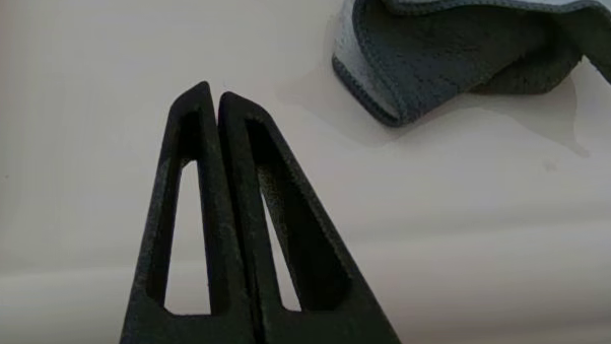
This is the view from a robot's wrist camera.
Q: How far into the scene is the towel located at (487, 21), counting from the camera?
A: 10.8 in
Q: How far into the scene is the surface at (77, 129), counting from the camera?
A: 10.1 in
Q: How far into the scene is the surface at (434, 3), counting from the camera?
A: 10.0 in
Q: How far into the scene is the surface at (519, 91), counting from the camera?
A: 11.9 in
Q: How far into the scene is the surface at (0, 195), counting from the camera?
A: 9.3 in
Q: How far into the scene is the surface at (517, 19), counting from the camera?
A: 11.0 in
